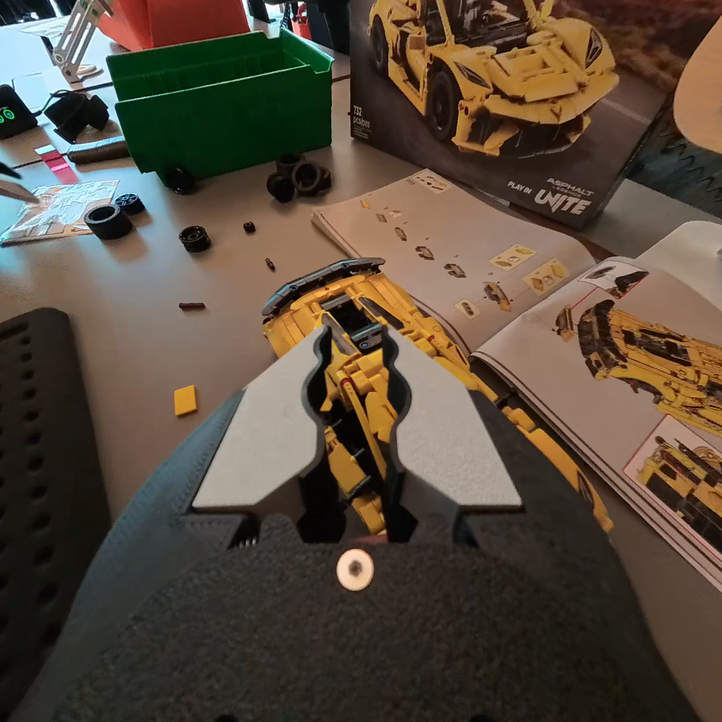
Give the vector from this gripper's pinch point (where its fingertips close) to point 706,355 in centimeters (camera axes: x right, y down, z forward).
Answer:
(28.3, 1.0, 9.5)

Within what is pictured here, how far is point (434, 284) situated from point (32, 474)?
0.35 metres

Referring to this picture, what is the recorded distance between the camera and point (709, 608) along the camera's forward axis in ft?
0.56

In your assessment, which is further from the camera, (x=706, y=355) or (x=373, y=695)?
(x=706, y=355)

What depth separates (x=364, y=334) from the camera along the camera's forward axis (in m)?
0.21

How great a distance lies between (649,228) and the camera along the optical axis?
1.168 ft

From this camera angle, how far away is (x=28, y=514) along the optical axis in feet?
0.63

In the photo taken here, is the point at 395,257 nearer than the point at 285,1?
Yes

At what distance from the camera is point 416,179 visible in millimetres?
423

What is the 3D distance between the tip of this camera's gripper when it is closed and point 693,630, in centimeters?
24.7

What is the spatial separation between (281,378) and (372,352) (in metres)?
0.10

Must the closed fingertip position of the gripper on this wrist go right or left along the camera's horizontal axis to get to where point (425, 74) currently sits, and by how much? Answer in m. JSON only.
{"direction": "right", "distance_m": 0.079}

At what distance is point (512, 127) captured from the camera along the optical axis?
1.114 feet

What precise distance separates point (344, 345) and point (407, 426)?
126 mm

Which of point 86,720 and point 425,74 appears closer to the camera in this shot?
point 86,720

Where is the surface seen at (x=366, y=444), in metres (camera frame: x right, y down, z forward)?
(0.004, 0.055, 0.199)

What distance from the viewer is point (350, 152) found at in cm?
48.4

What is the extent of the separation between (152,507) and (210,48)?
0.71 m

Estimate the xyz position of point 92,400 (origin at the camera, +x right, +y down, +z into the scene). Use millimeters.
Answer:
(-228, 34, 257)

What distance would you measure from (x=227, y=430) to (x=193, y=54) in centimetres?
68.6

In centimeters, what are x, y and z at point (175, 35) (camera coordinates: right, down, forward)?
(-42.7, -75.0, 69.8)

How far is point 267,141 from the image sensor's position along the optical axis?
0.45 metres

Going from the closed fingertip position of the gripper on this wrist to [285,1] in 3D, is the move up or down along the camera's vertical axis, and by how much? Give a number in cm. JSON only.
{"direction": "up", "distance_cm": 74.6}

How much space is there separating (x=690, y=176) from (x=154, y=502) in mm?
2541

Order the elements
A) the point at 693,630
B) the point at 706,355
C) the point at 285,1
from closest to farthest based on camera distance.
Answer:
the point at 693,630, the point at 706,355, the point at 285,1

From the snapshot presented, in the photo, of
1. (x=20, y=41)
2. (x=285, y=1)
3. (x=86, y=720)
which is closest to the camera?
(x=86, y=720)

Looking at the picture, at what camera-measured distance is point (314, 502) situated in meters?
0.08
